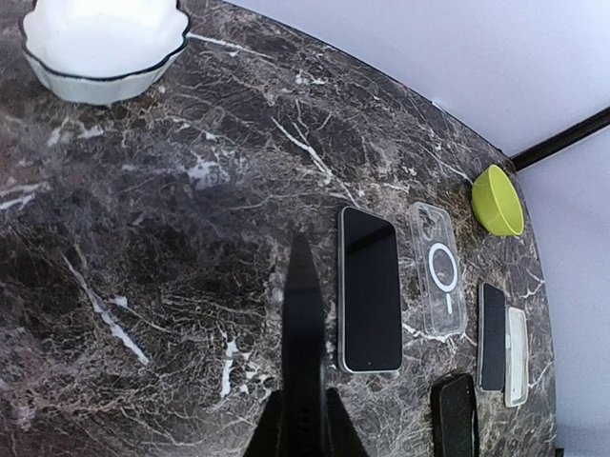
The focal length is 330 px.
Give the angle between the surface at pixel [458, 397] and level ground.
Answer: 2°
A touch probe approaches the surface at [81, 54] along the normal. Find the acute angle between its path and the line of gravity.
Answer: 1°
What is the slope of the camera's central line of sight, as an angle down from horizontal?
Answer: 52°
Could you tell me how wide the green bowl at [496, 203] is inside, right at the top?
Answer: 10.4 centimeters
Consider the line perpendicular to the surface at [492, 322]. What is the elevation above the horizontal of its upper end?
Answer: 88°
